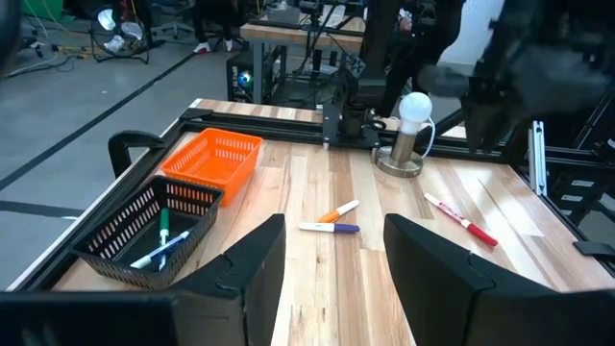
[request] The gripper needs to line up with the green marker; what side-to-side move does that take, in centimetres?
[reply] 22.2 cm to the left.
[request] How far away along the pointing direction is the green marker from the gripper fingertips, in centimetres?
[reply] 31.2 cm.
